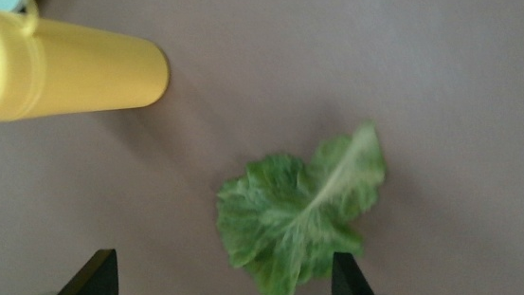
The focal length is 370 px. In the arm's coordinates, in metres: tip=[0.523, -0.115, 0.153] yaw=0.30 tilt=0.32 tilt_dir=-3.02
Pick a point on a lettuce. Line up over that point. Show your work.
Lettuce: at (286, 212)
Spot straight below the gripper: (292, 188)
Gap right in the picture ≈ -0.003 m
Gap up in the picture ≈ -0.019 m
Picture right, in the arm's axes = (cos(yaw), sin(yaw)) = (cos(0.30), sin(0.30)) = (0.955, 0.296)
Picture up, in the arm's axes = (-sin(yaw), cos(yaw)) = (-0.296, 0.955)
Move = gap right × picture right + gap up × picture up = -0.003 × (0.955, 0.296) + (-0.019) × (-0.296, 0.955) = (0.003, -0.019) m
New position = tip + move = (0.523, -0.115) + (0.003, -0.019) = (0.526, -0.134) m
Distance to move = √(0.003² + (-0.019)²) = 0.019 m
Lined up to begin with (within 0.02 m)? 0.019 < 0.02, so yes
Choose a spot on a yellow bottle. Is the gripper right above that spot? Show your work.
Yellow bottle: at (9, 73)
Spot straight below the gripper: (292, 188)
Gap right in the picture ≈ -0.117 m
Gap up in the picture ≈ 0.088 m
Picture right, in the arm's axes = (cos(yaw), sin(yaw)) = (cos(0.30), sin(0.30)) = (0.955, 0.296)
Picture up, in the arm's axes = (-sin(yaw), cos(yaw)) = (-0.296, 0.955)
Move = gap right × picture right + gap up × picture up = -0.117 × (0.955, 0.296) + 0.088 × (-0.296, 0.955) = (-0.138, 0.049) m
New position = tip + move = (0.523, -0.115) + (-0.138, 0.049) = (0.385, -0.066) m
Distance to move = √((-0.138)² + 0.049²) = 0.146 m
Lined up (within 0.02 m)? 0.146 ≥ 0.02, so no
